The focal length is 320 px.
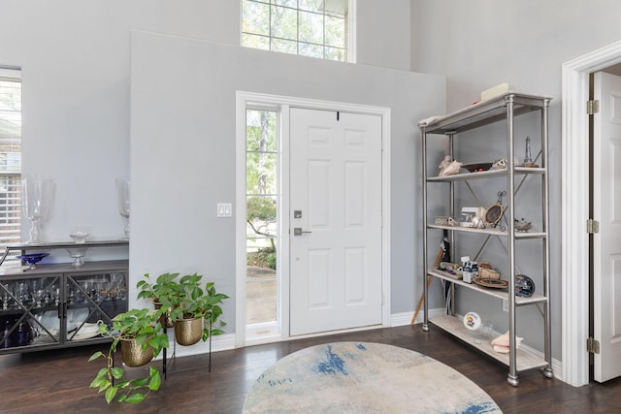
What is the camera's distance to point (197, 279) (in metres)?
2.44

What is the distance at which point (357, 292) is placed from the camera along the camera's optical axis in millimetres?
3137

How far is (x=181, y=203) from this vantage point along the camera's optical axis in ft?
8.55

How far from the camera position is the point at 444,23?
131 inches

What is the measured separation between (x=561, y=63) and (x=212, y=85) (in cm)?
259

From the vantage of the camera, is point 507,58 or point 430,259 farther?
point 430,259

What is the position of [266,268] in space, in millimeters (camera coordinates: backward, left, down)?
(-3064, 421, 582)

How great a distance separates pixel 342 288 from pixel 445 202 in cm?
140

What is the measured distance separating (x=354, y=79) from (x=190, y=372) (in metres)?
2.86

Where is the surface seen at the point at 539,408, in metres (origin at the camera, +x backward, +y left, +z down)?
(-1.92, -1.37, 1.21)

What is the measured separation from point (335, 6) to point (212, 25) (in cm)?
143

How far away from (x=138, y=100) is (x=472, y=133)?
9.60ft

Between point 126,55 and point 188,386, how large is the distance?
293 centimetres

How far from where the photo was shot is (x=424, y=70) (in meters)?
3.65

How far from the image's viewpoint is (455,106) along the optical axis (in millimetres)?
3252

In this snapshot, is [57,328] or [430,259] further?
[430,259]

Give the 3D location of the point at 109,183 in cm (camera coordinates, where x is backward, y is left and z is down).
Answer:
(-302, 189, -22)

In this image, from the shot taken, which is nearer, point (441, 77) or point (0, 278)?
point (0, 278)

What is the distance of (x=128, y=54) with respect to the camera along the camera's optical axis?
10.0ft

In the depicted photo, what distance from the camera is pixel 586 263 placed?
7.04 ft

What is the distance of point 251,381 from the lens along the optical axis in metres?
2.25
